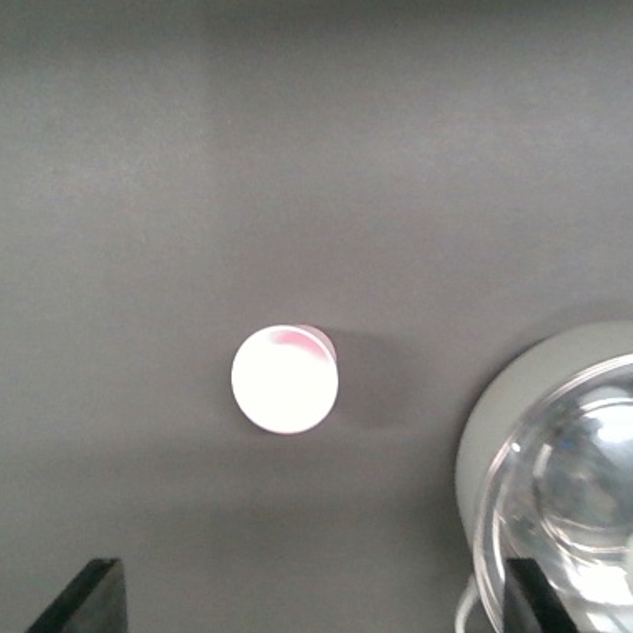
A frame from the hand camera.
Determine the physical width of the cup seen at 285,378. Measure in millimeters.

78 mm

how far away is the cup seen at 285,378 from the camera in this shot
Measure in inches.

18.2 in

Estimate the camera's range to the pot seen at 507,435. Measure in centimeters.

40.8 cm

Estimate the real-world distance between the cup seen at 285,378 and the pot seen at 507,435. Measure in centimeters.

15.9 cm

